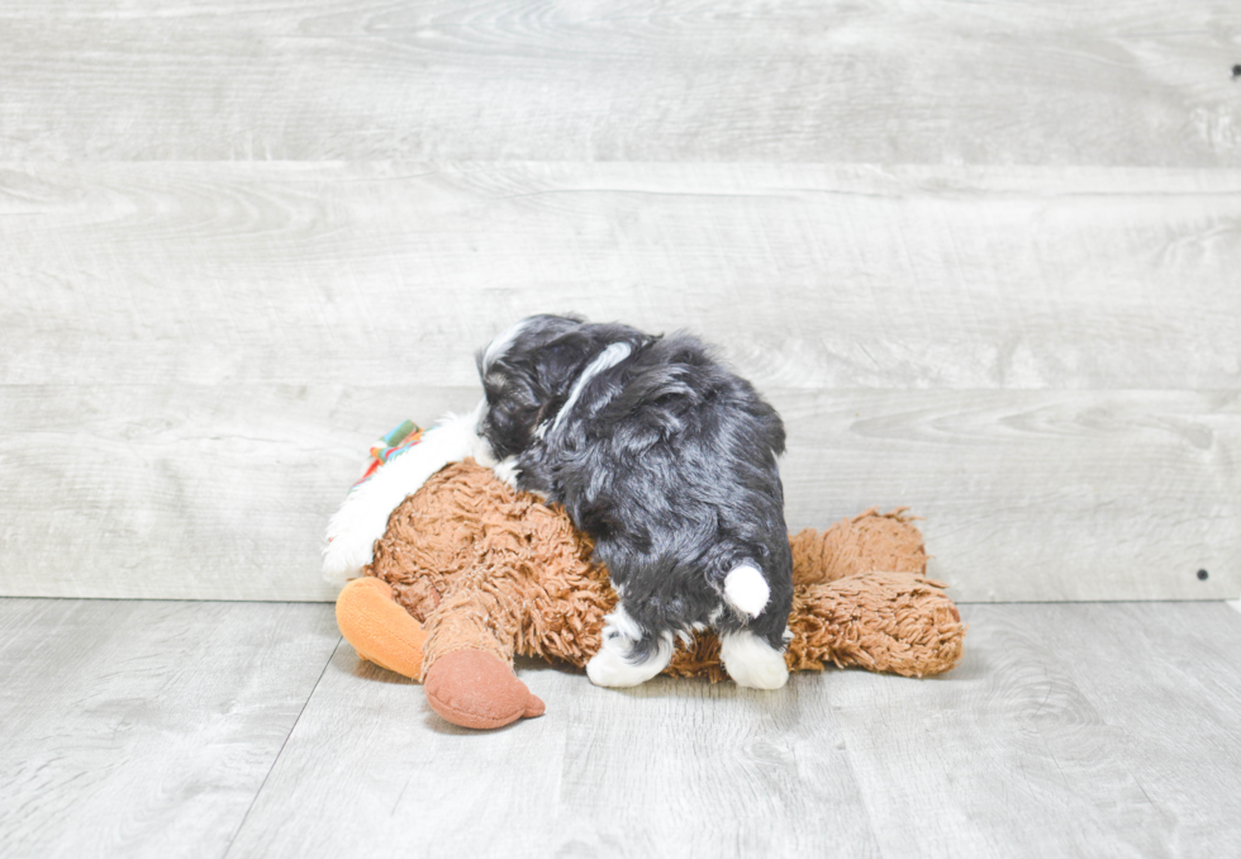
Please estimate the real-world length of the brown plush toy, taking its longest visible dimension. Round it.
41cm
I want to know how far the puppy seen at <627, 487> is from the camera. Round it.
95cm
